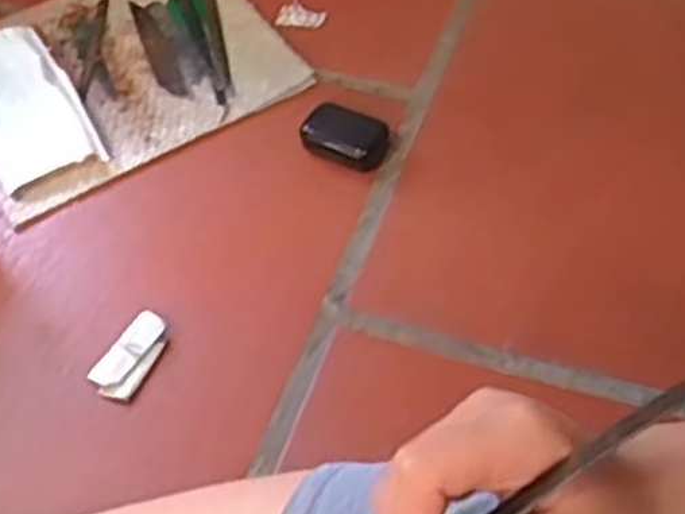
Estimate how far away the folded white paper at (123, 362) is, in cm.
72.3
